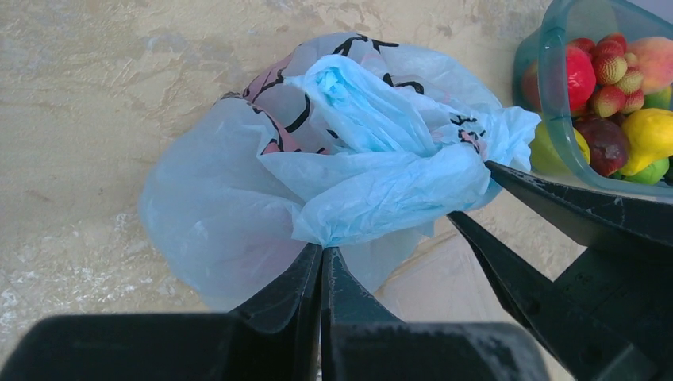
### Which lies at the greater depth: the spot at 178,75 or the spot at 461,117?
The spot at 178,75.

### How far into the scene is the spot at 27,113, counting from the camera in centimetres?
Maybe 24.0 centimetres.

### What's the camera depth reading for the spot at 107,131 in centimetres?
About 25.9 centimetres.

### Give the depth of the spot at 394,51 relative to the camera. (Unit: centimetres)
Roughly 30.5 centimetres.

